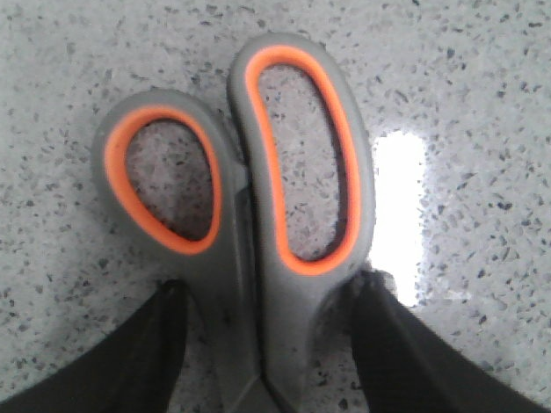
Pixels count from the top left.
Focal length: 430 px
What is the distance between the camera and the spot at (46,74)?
12.8 centimeters.

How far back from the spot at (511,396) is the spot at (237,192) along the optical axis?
4.9 centimeters.

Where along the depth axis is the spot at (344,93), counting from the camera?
12.0 centimeters.

